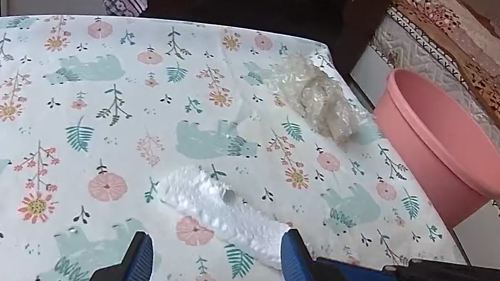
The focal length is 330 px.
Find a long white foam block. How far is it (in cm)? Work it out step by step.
Pixel: (187, 190)
Endpoints: (215, 232), (237, 196)
Apparent span = √((237 − 215)² + (232 − 196)²) = 42 px
Physical span ≈ 2.6 cm
Depth = focal length × physical span ÷ apparent span = 330 × 2.6 ÷ 42 = 20.4 cm
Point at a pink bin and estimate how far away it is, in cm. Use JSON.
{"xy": [449, 132], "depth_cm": 43.6}
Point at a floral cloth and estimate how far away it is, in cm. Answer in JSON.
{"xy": [2, 156], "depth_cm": 17.7}
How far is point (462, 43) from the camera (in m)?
0.986
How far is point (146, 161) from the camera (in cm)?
21.4
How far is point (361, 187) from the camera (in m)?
0.264
